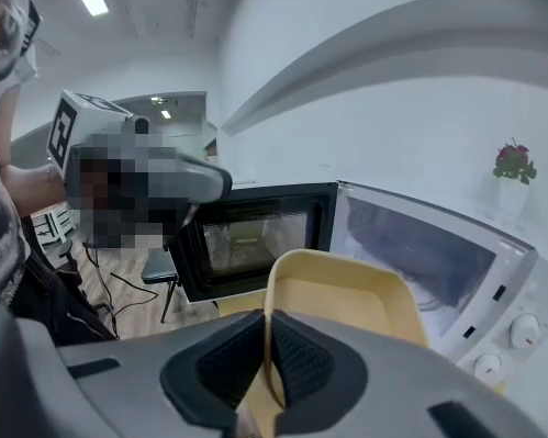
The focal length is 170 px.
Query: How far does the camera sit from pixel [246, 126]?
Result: 184.5 centimeters
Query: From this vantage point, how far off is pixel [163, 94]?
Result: 217.8 centimeters
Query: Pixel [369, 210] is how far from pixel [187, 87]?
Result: 333.5 centimeters
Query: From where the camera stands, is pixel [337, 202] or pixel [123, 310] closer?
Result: pixel [337, 202]
